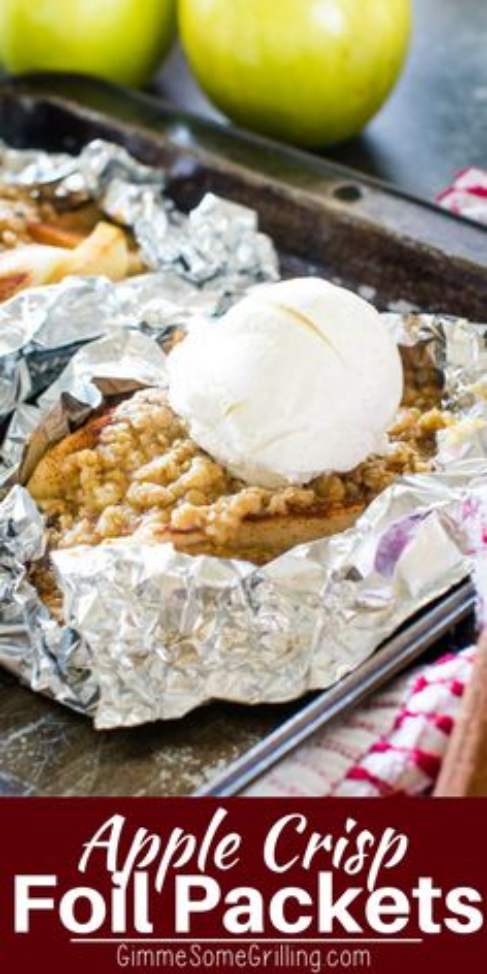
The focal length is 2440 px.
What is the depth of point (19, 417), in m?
0.65
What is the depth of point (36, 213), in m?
0.74
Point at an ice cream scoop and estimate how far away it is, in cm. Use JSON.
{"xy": [289, 382], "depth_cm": 59.8}
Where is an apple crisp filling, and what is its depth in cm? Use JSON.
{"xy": [199, 490], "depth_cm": 60.5}
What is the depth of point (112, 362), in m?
0.66
